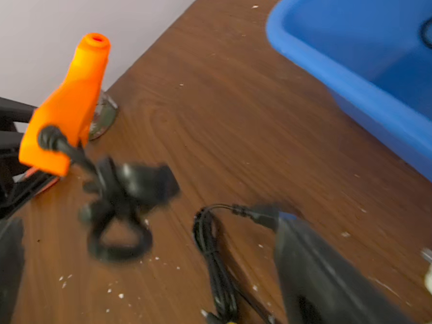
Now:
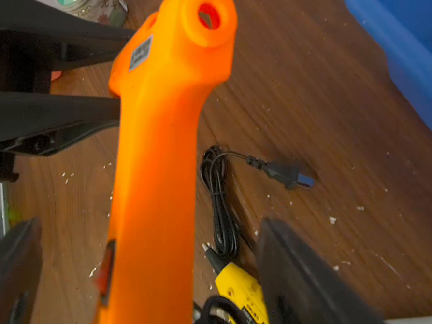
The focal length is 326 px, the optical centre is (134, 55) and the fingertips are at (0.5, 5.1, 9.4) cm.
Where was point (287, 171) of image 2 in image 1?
[268, 210]
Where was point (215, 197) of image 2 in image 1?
[209, 256]
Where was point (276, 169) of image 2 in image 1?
[258, 211]
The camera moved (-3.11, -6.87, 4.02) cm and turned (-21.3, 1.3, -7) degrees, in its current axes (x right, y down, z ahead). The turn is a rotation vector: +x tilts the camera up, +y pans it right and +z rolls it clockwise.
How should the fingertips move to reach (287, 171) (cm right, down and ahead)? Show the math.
Match in image 1: (268, 210)
Lens distortion: small
With the camera's turn undone = (268, 210) rotated by (21.3, -1.3, 7) degrees = (236, 91)
Disparity in y = 91 - 171 = -80 px
Pixels from centre = 91 - 55 = 36 px
Depth = (focal length * move down - pixels from centre * move ahead) / disparity = (326 * (-6.87) - 36 * 4.02) / (-80) = (-2239.62 - 144.72) / (-80) = -2384.34 / (-80) = 29.8 cm
Right of the camera ~ 13.9 cm
Down from the camera ~ 9.8 cm
Offset = (right, down, depth) - fingertips = (13.9, 9.8, 29.8) - (0.5, 5.1, 9.4) = (13.4, 4.7, 20.4) cm
Between the fingers? no
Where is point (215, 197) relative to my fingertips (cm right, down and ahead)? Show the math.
Match in image 1: (209, 256)
Lens distortion: small
With the camera's turn undone = (209, 256) rotated by (21.3, -1.3, 7) degrees = (177, 120)
Disparity in y = 120 - 197 = -77 px
Pixels from centre = 120 - 55 = 65 px
Depth = (focal length * move down - pixels from centre * move ahead) / disparity = (326 * (-6.87) - 65 * 4.02) / (-77) = (-2239.62 - 261.3) / (-77) = -2500.92 / (-77) = 32.5 cm
Right of the camera ~ 8.1 cm
Down from the camera ~ 13.2 cm
Offset = (right, down, depth) - fingertips = (8.1, 13.2, 32.5) - (0.5, 5.1, 9.4) = (7.6, 8.1, 23.1) cm
Between the fingers? no
